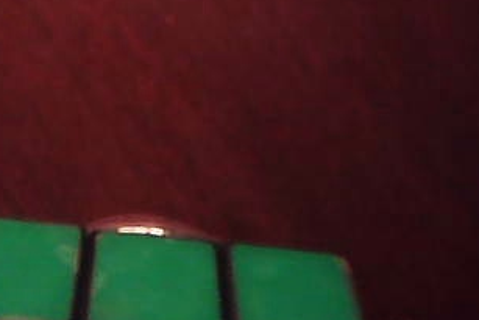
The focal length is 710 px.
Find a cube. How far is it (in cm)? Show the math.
Location: (297, 305)
Opposite edges: (236, 295), (356, 303)
Span in the image = sqrt((356 - 236)^2 + (303 - 295)^2) = 120 px
Physical span ≈ 1.6 cm
Distance from the camera = focal length * physical span / span in the image = 710 * 1.6 / 120 = 9.5 cm
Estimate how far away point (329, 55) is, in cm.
21.4
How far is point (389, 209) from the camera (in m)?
0.208
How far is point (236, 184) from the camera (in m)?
0.206
